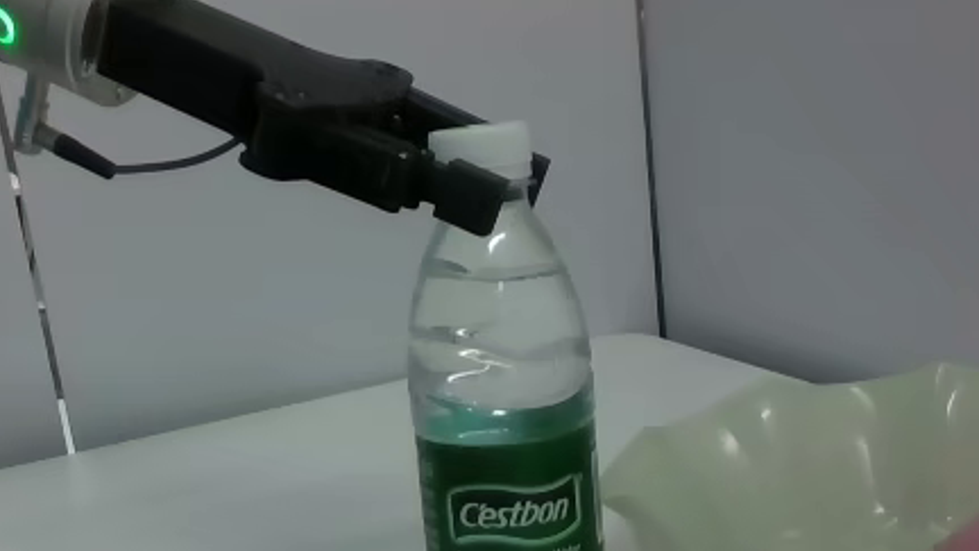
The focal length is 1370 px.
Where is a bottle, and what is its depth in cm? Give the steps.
Pixel: (499, 329)
Edges: (416, 421), (592, 407)
Apparent size = sqrt((592 - 416)**2 + (421 - 407)**2) = 177 px
True size ~ 5.6 cm
Depth = focal length * true size / apparent size = 1370 * 5.6 / 177 = 43.3 cm
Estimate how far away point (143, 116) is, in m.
0.813
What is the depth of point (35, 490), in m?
0.765
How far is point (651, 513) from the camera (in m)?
0.462
